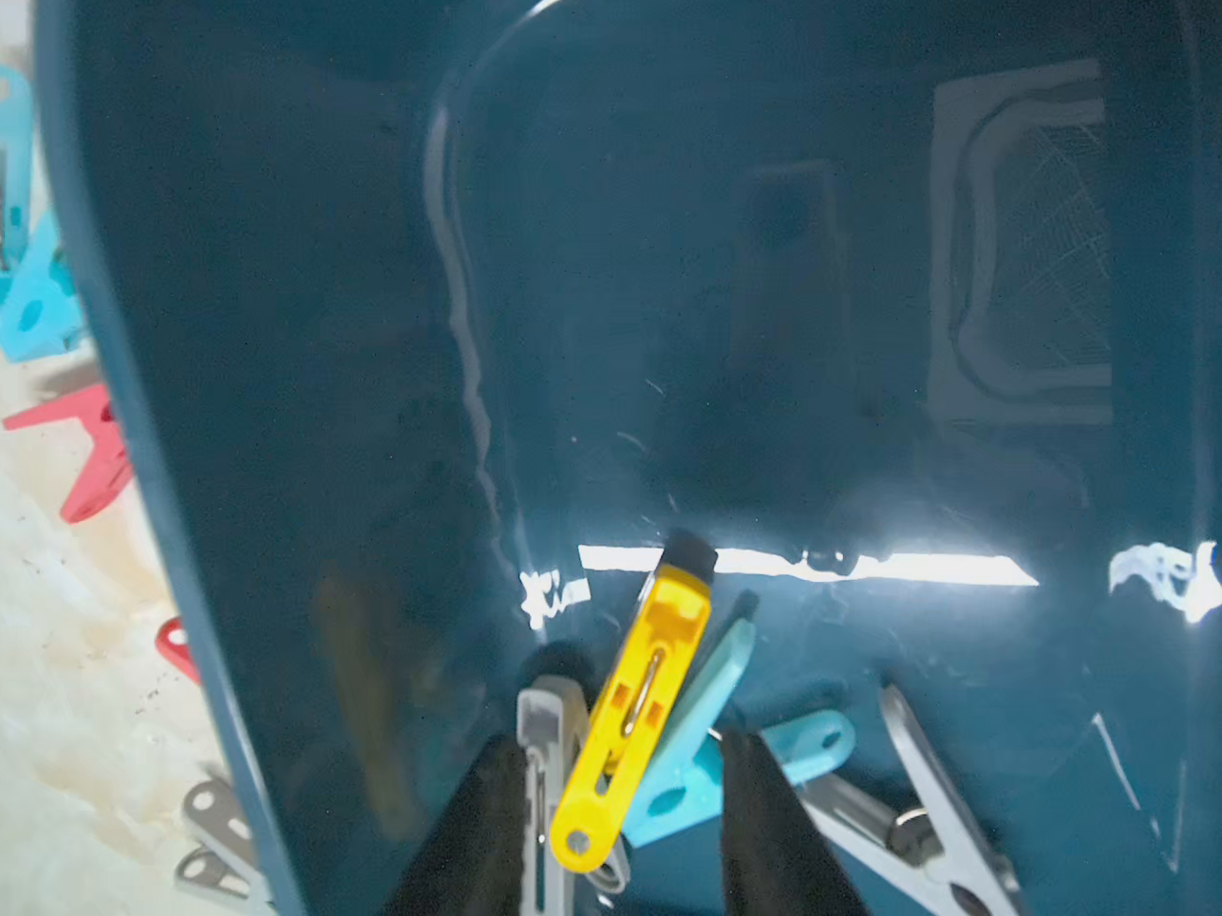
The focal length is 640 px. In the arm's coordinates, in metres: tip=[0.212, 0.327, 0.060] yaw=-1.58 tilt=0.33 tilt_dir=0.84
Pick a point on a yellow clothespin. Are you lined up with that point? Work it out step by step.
Yellow clothespin: pixel (637, 714)
Spot straight below the gripper: (679, 590)
Error right in the picture ≈ -0.007 m
Error up in the picture ≈ -0.023 m
Picture right, in the arm's axes = (cos(yaw), sin(yaw)) = (cos(-1.58), sin(-1.58)) = (-0.009, -1.000)
Picture up, in the arm's axes = (-sin(yaw), cos(yaw)) = (1.000, -0.009)
Move = error right · picture right + error up · picture up = -0.007 · (-0.009, -1.000) + (-0.023) · (1.000, -0.009) = (-0.023, 0.007) m
Target = tip + move = (0.212, 0.327) + (-0.023, 0.007) = (0.189, 0.334) m
Length of the move = √((-0.023)² + 0.007²) = 0.024 m
Lined up (within 0.02 m)? 0.024 ≥ 0.02, so no
